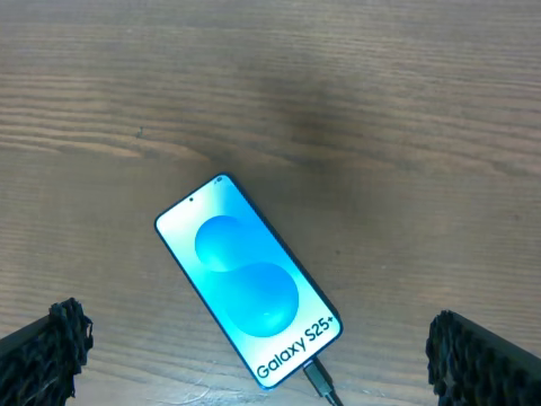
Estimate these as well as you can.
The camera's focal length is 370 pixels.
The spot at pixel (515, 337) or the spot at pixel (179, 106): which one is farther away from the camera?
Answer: the spot at pixel (179, 106)
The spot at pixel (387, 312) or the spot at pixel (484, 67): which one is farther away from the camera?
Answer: the spot at pixel (484, 67)
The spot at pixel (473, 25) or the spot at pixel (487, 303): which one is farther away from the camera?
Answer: the spot at pixel (473, 25)
